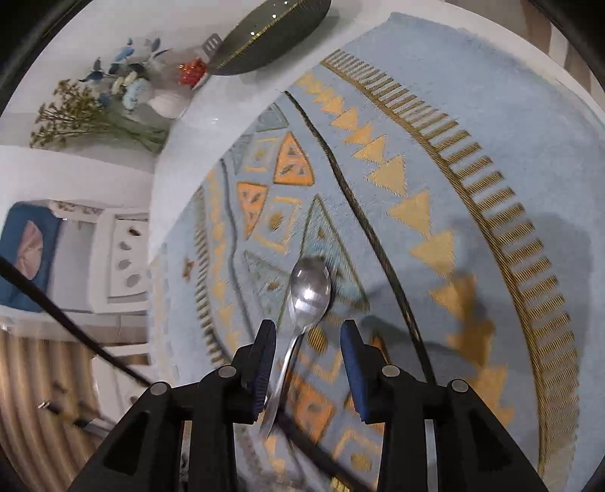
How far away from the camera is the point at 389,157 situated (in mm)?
136

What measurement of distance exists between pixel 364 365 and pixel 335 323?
74 millimetres

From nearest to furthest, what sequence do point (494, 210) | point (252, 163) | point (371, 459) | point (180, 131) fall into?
point (494, 210) → point (371, 459) → point (252, 163) → point (180, 131)

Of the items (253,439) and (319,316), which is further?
(253,439)

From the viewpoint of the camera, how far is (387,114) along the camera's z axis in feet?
0.480

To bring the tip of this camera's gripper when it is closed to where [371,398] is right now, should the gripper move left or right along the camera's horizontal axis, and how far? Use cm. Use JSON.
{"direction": "right", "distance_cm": 2.0}

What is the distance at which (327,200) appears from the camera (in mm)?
164

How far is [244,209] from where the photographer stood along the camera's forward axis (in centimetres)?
24.5

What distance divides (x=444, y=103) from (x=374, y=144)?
0.218ft

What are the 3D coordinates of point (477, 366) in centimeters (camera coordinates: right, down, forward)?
(9.5, 5.4, 9.3)

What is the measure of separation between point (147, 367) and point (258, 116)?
626 millimetres

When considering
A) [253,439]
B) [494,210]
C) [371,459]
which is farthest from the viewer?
[253,439]

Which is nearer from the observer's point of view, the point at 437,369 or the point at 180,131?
the point at 437,369

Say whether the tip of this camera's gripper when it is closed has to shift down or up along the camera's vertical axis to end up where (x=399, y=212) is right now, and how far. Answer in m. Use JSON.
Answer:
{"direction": "up", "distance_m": 0.071}

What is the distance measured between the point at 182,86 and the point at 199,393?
840 mm

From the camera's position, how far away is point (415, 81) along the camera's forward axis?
129mm

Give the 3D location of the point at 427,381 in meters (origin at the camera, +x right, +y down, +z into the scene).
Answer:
(0.072, 0.066, 0.111)

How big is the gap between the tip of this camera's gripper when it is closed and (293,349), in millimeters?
53

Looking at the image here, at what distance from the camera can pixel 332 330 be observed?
156 millimetres

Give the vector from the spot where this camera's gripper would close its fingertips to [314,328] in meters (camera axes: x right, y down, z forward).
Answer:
(0.006, 0.007, 0.036)

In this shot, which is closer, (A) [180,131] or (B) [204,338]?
(B) [204,338]

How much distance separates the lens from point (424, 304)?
0.389 feet

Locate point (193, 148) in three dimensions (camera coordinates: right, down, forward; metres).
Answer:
(-0.236, -0.253, 0.406)

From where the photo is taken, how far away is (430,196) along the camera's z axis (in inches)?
4.67

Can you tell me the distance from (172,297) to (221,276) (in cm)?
18.2

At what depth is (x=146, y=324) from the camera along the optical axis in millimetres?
524

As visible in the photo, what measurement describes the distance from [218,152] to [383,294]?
1.073ft
